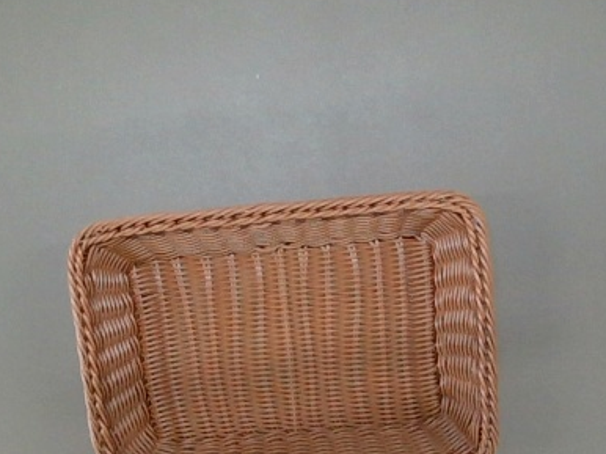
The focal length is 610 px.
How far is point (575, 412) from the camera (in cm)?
56.1
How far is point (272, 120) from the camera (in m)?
0.532
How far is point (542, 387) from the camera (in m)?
0.559
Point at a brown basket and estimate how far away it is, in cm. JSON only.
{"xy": [272, 346], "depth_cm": 55.6}
